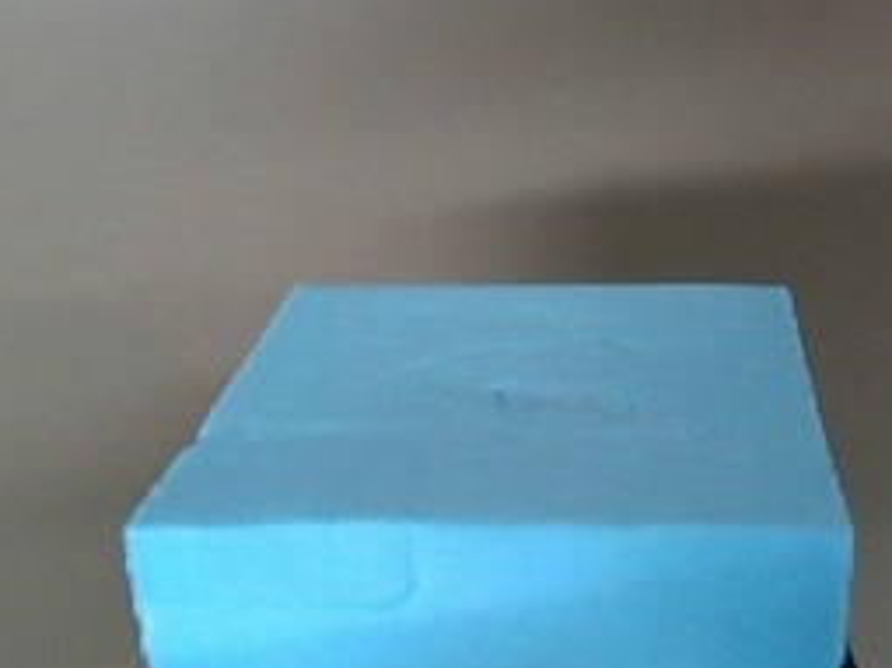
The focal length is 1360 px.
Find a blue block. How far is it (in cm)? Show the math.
Pixel: (487, 571)
Edges: (141, 629), (844, 629)
Span in the image = 844 - 141 = 703 px
Actual span ≈ 6.2 cm
Depth = focal length · actual span / span in the image = 1360 · 6.2 / 703 = 12.0 cm
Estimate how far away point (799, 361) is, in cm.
14.6
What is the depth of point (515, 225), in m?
0.254
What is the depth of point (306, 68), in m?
0.243
